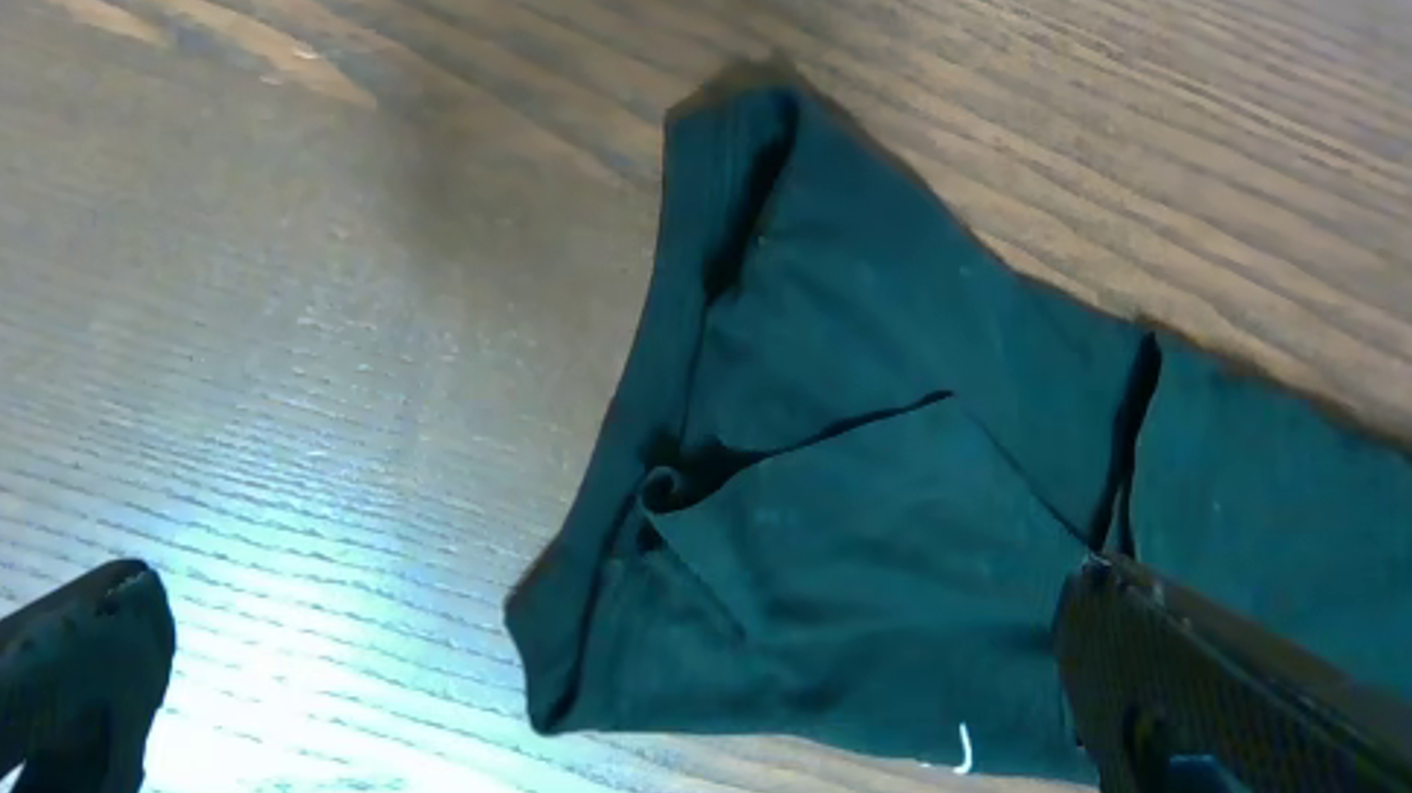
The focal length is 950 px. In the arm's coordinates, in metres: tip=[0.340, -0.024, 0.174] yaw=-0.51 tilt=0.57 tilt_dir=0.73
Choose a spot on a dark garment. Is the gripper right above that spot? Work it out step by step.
Dark garment: at (885, 418)
Spot straight below the gripper: (482, 438)
Error right in the picture ≈ 0.125 m
Error up in the picture ≈ 0.006 m
Picture right, in the arm's axes = (cos(yaw), sin(yaw)) = (cos(-0.51), sin(-0.51)) = (0.873, -0.488)
Picture up, in the arm's axes = (-sin(yaw), cos(yaw)) = (0.488, 0.873)
Move = error right × picture right + error up × picture up = 0.125 × (0.873, -0.488) + 0.006 × (0.488, 0.873) = (0.112, -0.056) m
Target = tip + move = (0.340, -0.024) + (0.112, -0.056) = (0.452, -0.080) m
Distance to move = √(0.112² + (-0.056)²) = 0.125 m
Lined up (within 0.02 m)? 0.125 ≥ 0.02, so no
